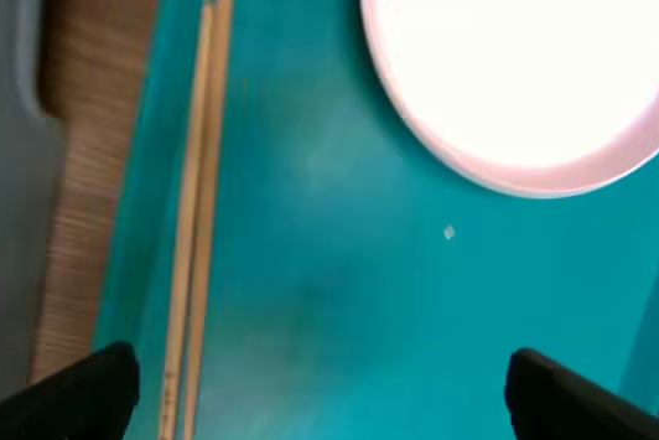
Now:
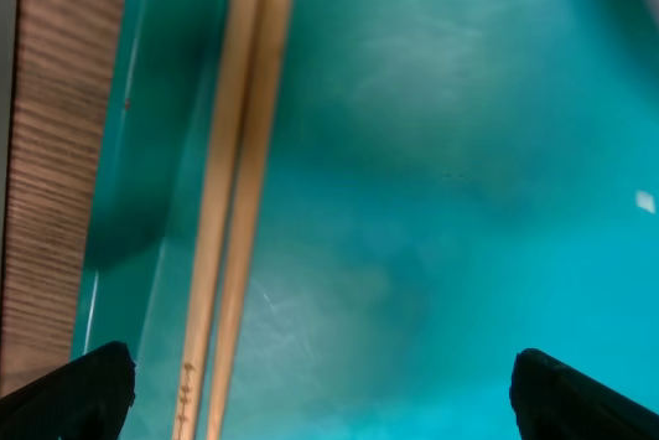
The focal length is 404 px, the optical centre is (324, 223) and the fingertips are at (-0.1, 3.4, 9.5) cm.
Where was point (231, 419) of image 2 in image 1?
[200, 416]
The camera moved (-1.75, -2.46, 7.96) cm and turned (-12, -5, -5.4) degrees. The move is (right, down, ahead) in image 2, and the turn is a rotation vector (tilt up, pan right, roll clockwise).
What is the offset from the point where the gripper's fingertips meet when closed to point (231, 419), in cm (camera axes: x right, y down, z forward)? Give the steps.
Same point in image 1: (200, 416)
Lens distortion: small
Without the rotation = (200, 416) rotated by (12, 5, 5.4) degrees = (233, 308)
Parallax in y = 308 − 419 = -111 px
Pixels from centre = 308 − 223 = 85 px
Depth = (focal length × move down − pixels from centre × move ahead) ÷ parallax = (404 × (-2.46) − 85 × 7.96) ÷ (-111) = (-993.84 − 676.6) ÷ (-111) = -1670.44 ÷ (-111) = 15.0 cm
Right of the camera = (x − centre x) × depth ÷ focal length = (231 − 324) × 15.0 ÷ 404 = -3.5 cm
Down from the camera = (y − centre y) × depth ÷ focal length = (419 − 223) × 15.0 ÷ 404 = 7.3 cm
Offset = (right, down, depth) − fingertips = (-3.5, 7.3, 15.0) − (-0.1, 3.4, 9.5) = (-3.4, 3.9, 5.5) cm
If I closed now, would that point be between the fingertips? no
